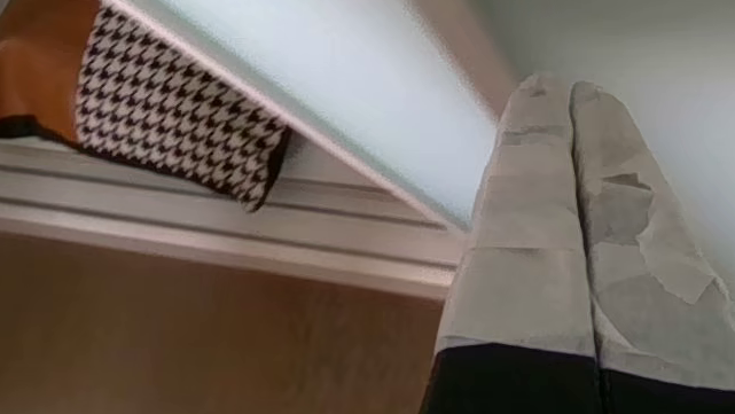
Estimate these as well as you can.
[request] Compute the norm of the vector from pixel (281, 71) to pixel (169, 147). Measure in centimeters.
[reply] Approximately 53.2 centimeters
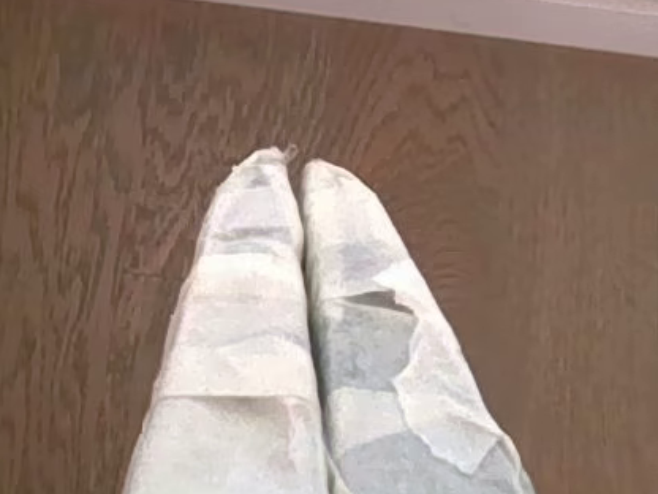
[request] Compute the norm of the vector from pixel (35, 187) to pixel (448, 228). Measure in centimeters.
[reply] Approximately 30.4 centimeters
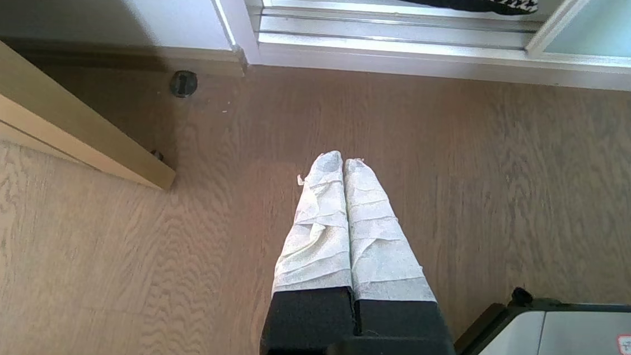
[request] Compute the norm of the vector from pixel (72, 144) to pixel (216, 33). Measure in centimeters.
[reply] Approximately 35.2 centimeters
